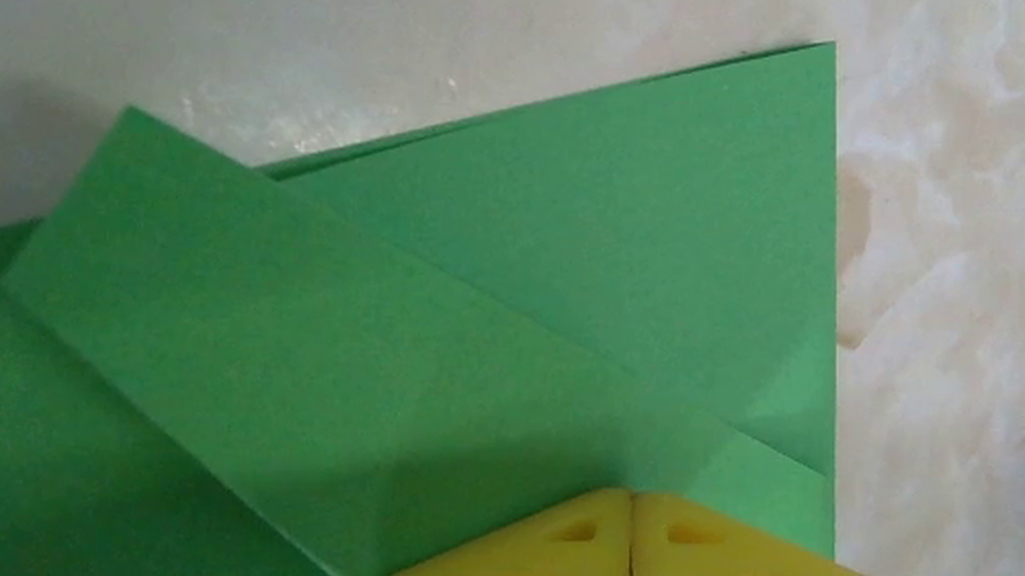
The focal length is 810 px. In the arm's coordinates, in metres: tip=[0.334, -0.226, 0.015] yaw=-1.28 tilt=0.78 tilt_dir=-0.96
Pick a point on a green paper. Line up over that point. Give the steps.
Green paper: pixel (384, 410)
Where the gripper would land: (620, 526)
Error right in the image ≈ -0.028 m
Error up in the image ≈ 0.024 m
Image right, in the arm's axes = (cos(yaw), sin(yaw)) = (cos(-1.28), sin(-1.28)) = (0.287, -0.958)
Image up, in the arm's axes = (-sin(yaw), cos(yaw)) = (0.958, 0.287)
Move = error right × image right + error up × image up = -0.028 × (0.287, -0.958) + 0.024 × (0.958, 0.287) = (0.015, 0.034) m
New position = tip + move = (0.334, -0.226) + (0.015, 0.034) = (0.349, -0.192) m
Distance to move = √(0.015² + 0.034²) = 0.037 m
Lined up before moving (within 0.02 m)? 0.037 ≥ 0.02, so no
